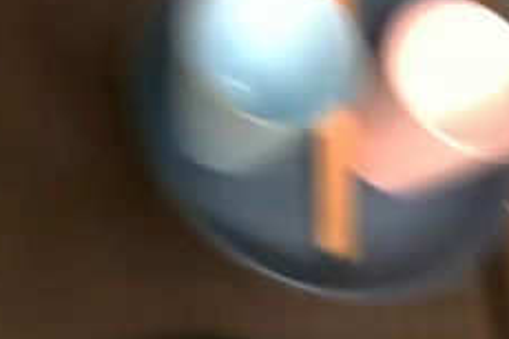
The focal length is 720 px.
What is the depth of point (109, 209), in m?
0.356
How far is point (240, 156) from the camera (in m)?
0.338
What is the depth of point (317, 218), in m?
0.376
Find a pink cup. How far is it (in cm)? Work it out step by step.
Position in the image: (461, 109)
Edge pixels: (416, 0), (468, 174)
Size in pixels = sqrt((468 - 416)^2 + (174 - 0)^2) = 182 px
Actual size ≈ 8.3 cm
Distance = focal length * actual size / size in pixels = 720 * 8.3 / 182 = 32.8 cm
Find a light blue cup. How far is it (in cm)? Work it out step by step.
Position in the image: (271, 45)
Edge pixels: (175, 66), (366, 66)
Size in pixels = 366 - 175 = 191 px
Actual size ≈ 8.4 cm
Distance = focal length * actual size / size in pixels = 720 * 8.4 / 191 = 31.7 cm
